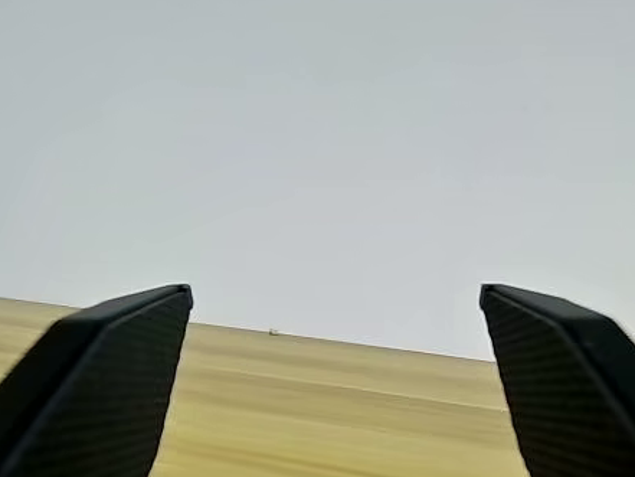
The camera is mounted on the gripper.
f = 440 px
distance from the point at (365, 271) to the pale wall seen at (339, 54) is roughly 37 cm
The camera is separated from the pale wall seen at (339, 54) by 75 cm.
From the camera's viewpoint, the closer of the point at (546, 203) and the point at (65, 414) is the point at (65, 414).
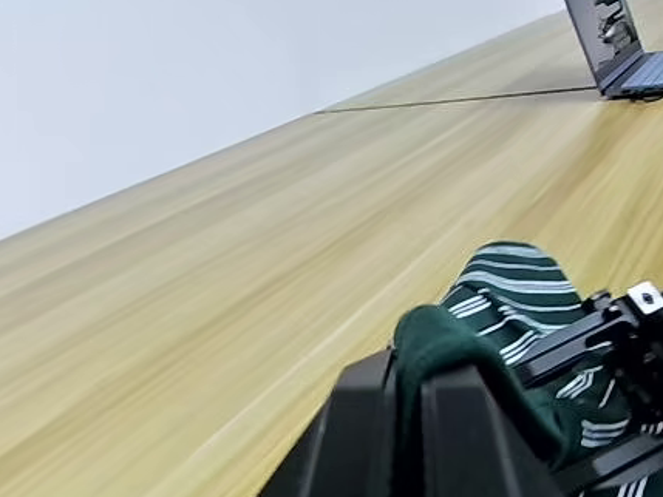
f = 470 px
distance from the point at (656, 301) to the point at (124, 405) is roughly 34 cm
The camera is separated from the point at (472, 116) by 79 cm.
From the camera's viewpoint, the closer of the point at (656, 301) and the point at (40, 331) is the point at (656, 301).
